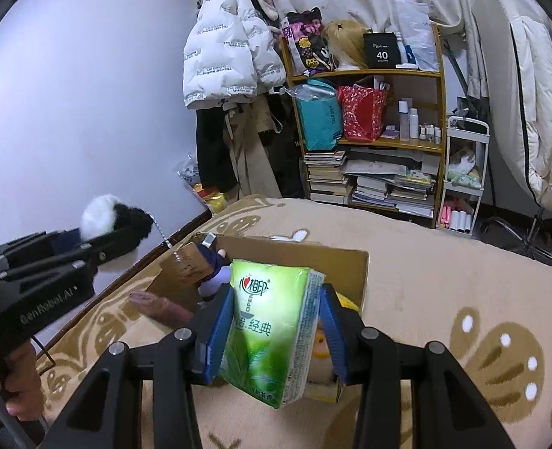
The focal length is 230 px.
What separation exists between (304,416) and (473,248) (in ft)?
1.35

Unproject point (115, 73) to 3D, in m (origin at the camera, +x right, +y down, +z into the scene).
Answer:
(-0.814, -0.774, 0.768)

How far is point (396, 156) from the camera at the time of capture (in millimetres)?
942

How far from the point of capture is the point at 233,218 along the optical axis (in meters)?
0.61

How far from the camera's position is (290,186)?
133.9 centimetres

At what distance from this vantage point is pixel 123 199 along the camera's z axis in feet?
3.30

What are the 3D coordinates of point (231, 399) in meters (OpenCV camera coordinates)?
(-0.056, 0.217, 0.225)

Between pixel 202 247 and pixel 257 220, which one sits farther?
pixel 257 220

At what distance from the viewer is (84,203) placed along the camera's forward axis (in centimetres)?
84.1

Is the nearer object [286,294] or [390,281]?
[286,294]

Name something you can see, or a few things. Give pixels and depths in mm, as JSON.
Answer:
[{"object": "beige patterned blanket", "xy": [445, 281], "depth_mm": 291}, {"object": "box", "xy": [351, 266], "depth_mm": 249}, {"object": "green tissue pack", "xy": [273, 330], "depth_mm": 101}]

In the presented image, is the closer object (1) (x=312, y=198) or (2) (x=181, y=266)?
(2) (x=181, y=266)

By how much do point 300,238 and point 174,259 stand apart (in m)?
0.25

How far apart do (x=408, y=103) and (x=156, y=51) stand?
1.33 metres

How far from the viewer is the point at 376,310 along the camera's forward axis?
0.29 metres

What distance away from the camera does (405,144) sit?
2.796 feet

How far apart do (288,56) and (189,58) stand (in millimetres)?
438

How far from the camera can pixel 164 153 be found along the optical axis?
1.12 metres
